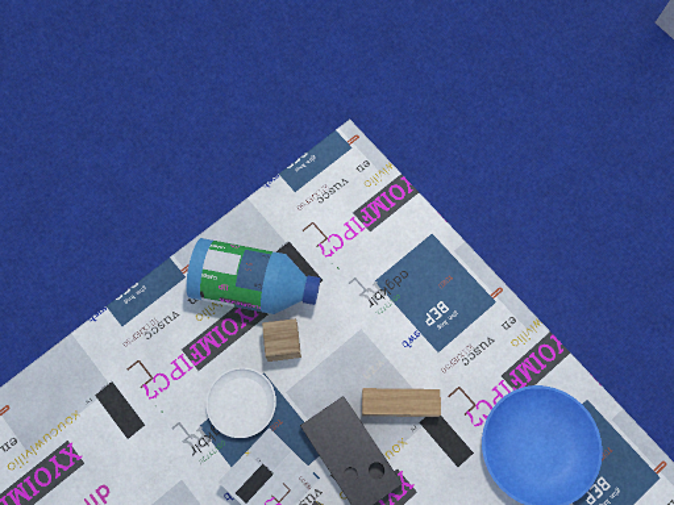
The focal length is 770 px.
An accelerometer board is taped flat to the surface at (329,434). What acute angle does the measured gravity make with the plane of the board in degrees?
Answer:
90
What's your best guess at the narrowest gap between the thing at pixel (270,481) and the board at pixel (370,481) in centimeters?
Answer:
1
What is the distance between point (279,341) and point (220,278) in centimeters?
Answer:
9
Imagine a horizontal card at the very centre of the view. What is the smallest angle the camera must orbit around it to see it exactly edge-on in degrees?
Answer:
73
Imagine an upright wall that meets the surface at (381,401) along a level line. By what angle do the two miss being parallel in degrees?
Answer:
90
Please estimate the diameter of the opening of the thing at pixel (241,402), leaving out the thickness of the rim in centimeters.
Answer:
7
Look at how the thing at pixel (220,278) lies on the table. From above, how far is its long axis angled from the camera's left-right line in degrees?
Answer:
11
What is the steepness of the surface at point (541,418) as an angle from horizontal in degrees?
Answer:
3
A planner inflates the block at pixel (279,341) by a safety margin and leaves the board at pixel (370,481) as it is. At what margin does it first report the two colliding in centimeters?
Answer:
6
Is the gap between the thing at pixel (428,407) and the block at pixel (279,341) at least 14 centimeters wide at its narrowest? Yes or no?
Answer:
No
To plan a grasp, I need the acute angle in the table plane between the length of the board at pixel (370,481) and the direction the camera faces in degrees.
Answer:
34
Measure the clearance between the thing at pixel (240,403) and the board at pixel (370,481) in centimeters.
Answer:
3
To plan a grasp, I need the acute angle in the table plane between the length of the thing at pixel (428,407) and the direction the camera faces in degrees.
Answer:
89
